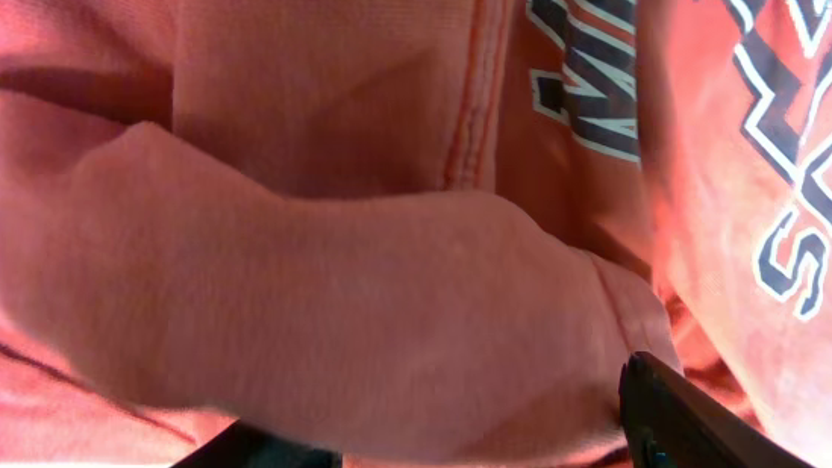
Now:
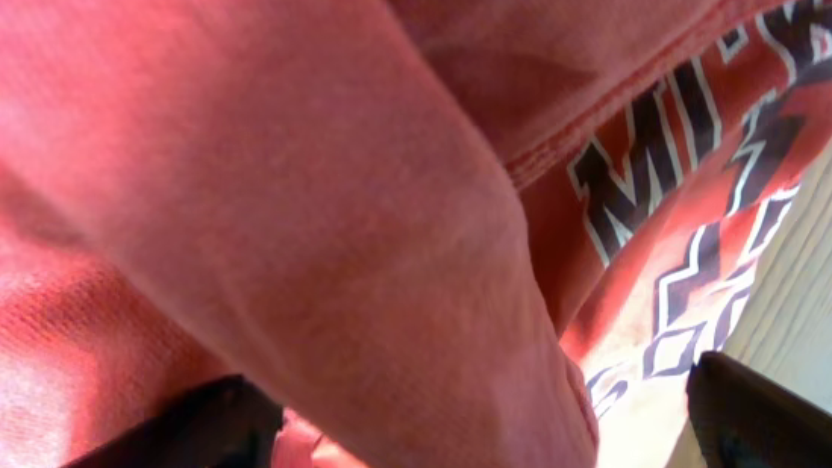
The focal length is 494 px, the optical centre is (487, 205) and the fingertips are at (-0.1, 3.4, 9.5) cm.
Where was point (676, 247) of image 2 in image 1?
[734, 87]
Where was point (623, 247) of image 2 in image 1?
[637, 133]
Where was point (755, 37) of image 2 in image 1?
out of view
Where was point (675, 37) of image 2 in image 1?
out of view
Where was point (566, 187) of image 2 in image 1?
[544, 123]
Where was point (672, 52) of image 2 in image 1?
out of view
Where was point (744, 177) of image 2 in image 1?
out of view
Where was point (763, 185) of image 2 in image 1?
out of view
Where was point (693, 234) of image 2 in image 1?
[736, 65]
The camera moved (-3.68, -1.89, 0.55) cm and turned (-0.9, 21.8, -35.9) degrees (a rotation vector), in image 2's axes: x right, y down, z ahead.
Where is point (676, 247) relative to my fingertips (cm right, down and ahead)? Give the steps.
In image 1: (734, 87)
Lens distortion: small
Without the rotation = (734, 87) rotated by (0.9, -21.8, 35.9) degrees = (560, 188)
Shift in x = 560 - 676 = -116 px
Pixels from centre = 560 - 487 = 73 px
Depth = (focal length * move right - pixels from centre * move ahead) / shift = (494 * (-3.68) - 73 * 0.55) / (-116) = (-1817.92 - 40.15) / (-116) = -1858.07 / (-116) = 16.0 cm
Right of the camera = (x - centre x) * depth / focal length = (676 - 487) * 16.0 / 494 = 6.1 cm
Down from the camera = (y - centre y) * depth / focal length = (247 - 205) * 16.0 / 494 = 1.4 cm
Offset = (right, down, depth) - fingertips = (6.1, 1.4, 16.0) - (-0.1, 3.4, 9.5) = (6.2, -2.0, 6.5) cm
If I closed now, would that point be between the fingertips? no
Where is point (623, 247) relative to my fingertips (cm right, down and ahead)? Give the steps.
In image 1: (637, 133)
Lens distortion: small
Without the rotation = (637, 133) rotated by (0.9, -21.8, 35.9) degrees = (471, 170)
Shift in x = 471 - 623 = -152 px
Pixels from centre = 471 - 487 = -16 px
Depth = (focal length * move right - pixels from centre * move ahead) / shift = (494 * (-3.68) - (-16) * 0.55) / (-152) = (-1817.92 - (-8.8)) / (-152) = -1809.12 / (-152) = 11.9 cm
Right of the camera = (x - centre x) * depth / focal length = (623 - 487) * 11.9 / 494 = 3.3 cm
Down from the camera = (y - centre y) * depth / focal length = (247 - 205) * 11.9 / 494 = 1.0 cm
Offset = (right, down, depth) - fingertips = (3.3, 1.0, 11.9) - (-0.1, 3.4, 9.5) = (3.4, -2.4, 2.4) cm
If I closed now, would that point be between the fingertips? no
